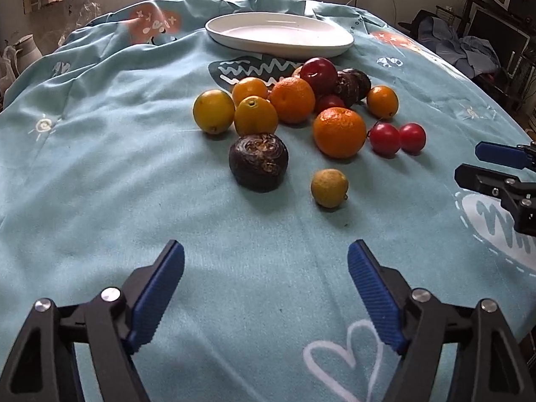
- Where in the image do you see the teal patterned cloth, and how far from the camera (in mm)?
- <96, 159>, 192 millimeters
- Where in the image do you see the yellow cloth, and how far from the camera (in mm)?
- yellow cloth not visible
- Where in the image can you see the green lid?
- green lid not visible
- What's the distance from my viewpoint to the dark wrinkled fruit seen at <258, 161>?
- 178 millimeters
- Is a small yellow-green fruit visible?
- yes
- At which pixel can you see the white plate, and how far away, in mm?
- <280, 33>, 447 millimeters
